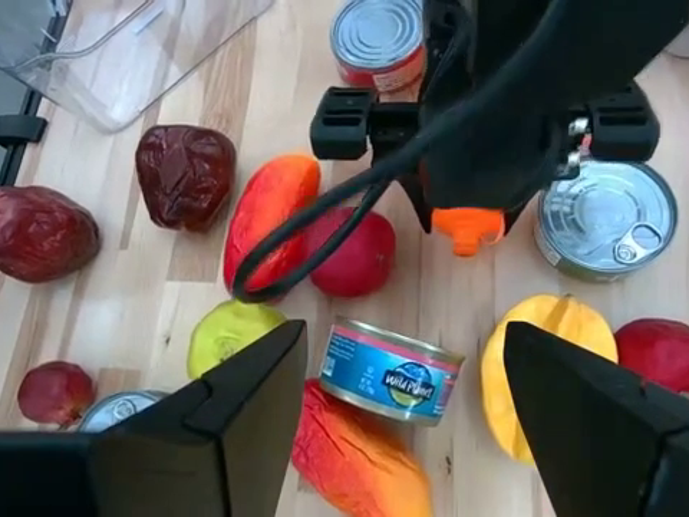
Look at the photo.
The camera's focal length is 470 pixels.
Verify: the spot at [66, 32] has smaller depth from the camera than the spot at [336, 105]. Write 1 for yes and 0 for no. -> 0
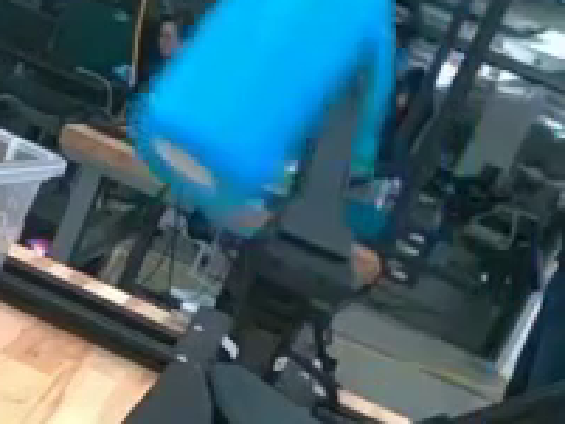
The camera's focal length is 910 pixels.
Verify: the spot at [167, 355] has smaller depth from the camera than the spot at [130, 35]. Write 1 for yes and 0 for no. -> 1
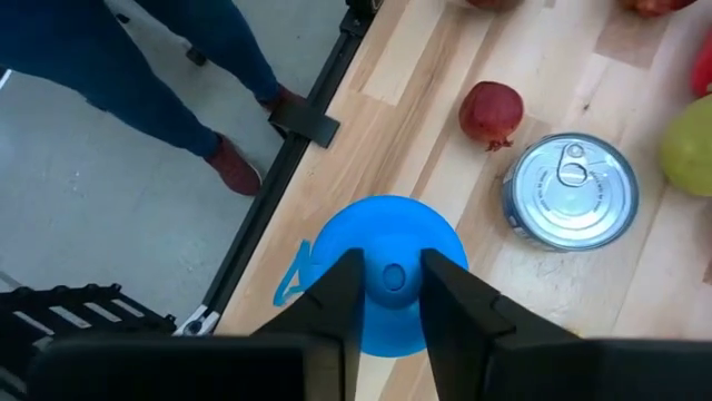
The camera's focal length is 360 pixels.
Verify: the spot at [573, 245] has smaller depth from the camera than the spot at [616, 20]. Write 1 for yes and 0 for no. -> 1
